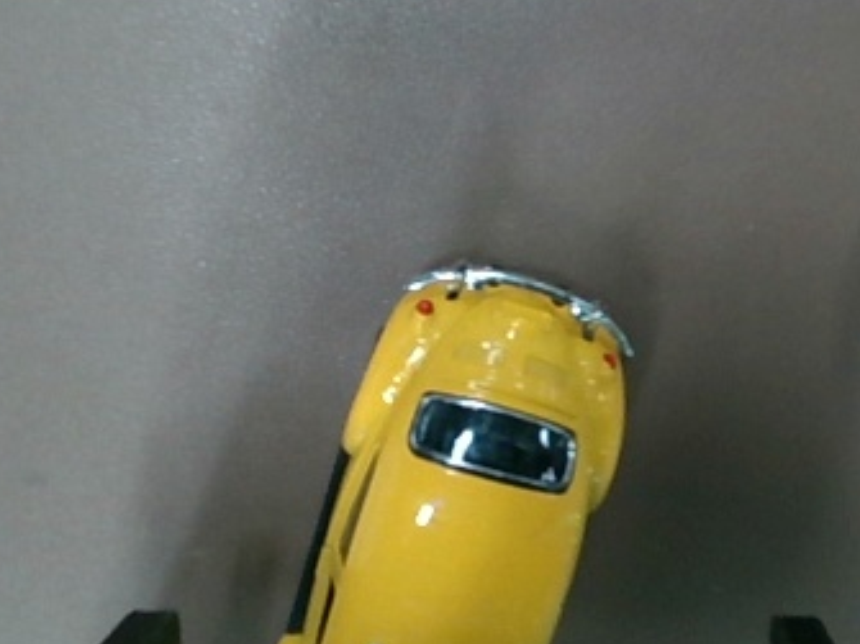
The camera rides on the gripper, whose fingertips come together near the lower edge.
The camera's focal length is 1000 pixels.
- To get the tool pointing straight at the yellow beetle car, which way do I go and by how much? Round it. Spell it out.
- Right zero centimetres, then up four centimetres.
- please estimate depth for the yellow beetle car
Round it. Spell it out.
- Fifteen centimetres.
